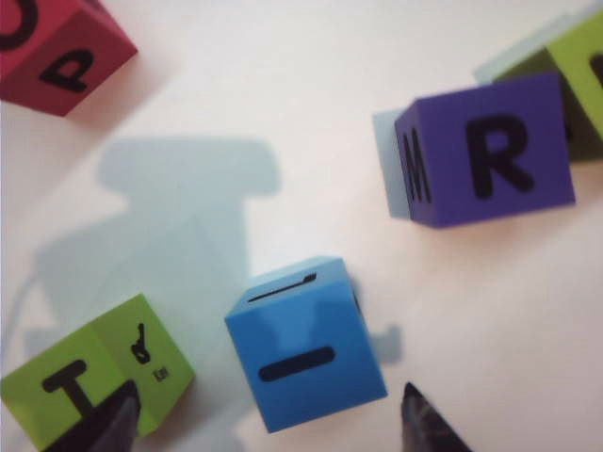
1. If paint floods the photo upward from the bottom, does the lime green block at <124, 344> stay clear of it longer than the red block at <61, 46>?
No.
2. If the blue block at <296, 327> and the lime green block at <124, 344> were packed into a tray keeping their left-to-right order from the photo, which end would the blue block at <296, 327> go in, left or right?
Right.
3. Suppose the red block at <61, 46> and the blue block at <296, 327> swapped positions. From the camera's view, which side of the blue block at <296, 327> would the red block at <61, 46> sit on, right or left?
Right.
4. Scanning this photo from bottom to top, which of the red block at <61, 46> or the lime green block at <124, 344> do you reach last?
The red block.
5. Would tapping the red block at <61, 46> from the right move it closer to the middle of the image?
No.
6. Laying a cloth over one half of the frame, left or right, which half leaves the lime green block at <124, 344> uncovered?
Right.
